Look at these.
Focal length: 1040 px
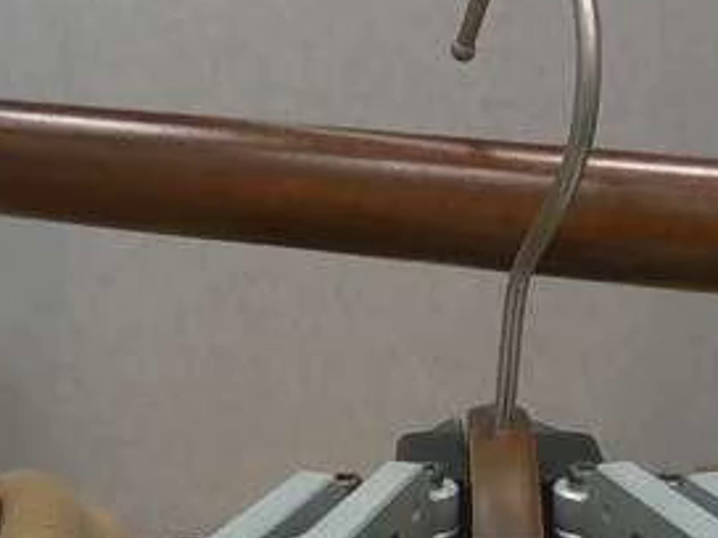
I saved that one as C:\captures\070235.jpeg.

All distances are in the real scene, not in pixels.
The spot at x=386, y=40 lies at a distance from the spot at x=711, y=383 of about 0.91 metres.
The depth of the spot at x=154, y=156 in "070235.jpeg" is 0.20 metres.
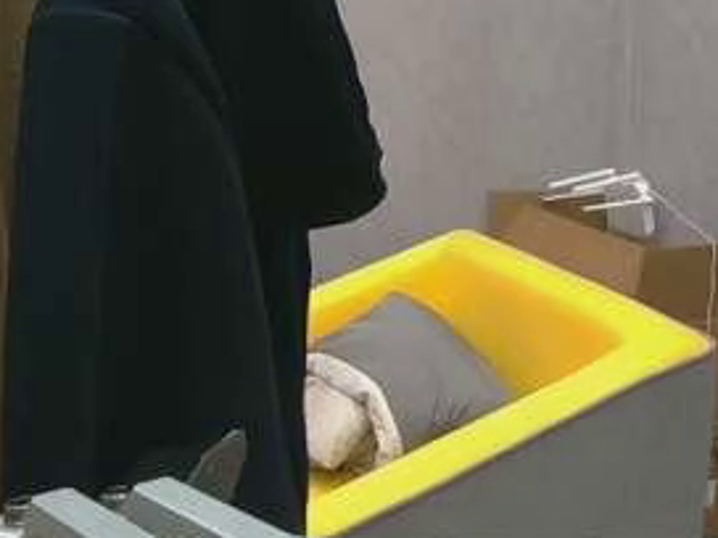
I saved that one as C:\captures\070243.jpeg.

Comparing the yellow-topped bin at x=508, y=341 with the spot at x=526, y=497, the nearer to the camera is the spot at x=526, y=497.
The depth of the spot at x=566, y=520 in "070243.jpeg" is 1.39 metres.
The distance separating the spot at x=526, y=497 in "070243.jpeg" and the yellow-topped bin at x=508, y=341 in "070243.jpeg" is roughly 0.49 metres.
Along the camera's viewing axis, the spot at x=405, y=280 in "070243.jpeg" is 2.02 metres out.
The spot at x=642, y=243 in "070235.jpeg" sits 0.18 metres from the camera.
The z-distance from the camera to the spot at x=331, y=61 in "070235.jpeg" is 1.78 metres.
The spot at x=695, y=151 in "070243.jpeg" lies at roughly 2.09 metres from the camera.
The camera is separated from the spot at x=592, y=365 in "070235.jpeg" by 1.94 metres.
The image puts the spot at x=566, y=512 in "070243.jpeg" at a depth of 1.39 metres.
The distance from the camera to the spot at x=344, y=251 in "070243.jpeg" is 2.20 metres.
